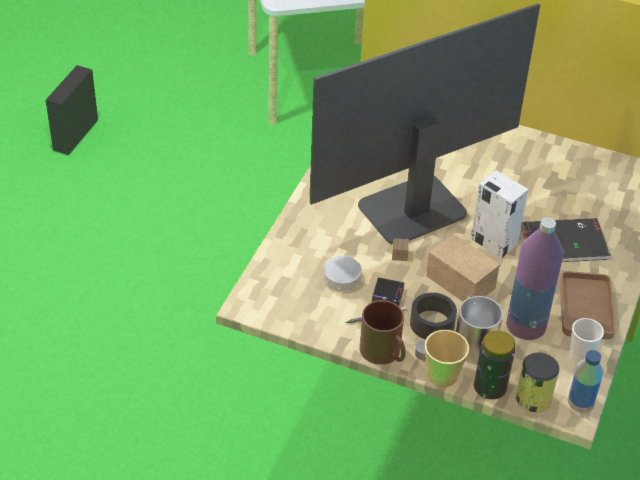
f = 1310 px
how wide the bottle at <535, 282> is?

0.08 m

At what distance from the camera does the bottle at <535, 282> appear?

2.69 m

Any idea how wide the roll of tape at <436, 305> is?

0.10 m

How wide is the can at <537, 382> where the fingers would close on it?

0.07 m

